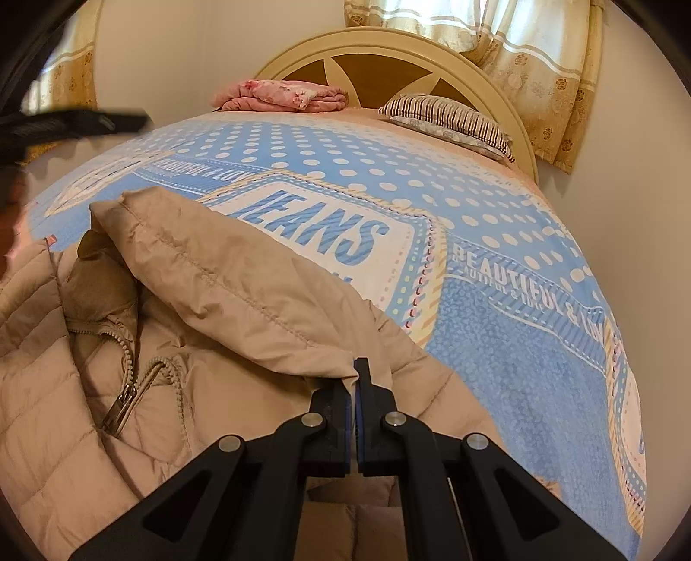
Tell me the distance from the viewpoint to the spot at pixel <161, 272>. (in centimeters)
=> approx. 12.1 cm
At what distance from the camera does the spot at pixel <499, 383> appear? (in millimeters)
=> approx. 179 mm
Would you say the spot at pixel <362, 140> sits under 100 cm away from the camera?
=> yes
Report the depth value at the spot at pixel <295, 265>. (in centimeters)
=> approx. 13.3 cm
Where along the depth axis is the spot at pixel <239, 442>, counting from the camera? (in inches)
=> approx. 2.5 in
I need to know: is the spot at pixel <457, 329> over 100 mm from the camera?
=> yes
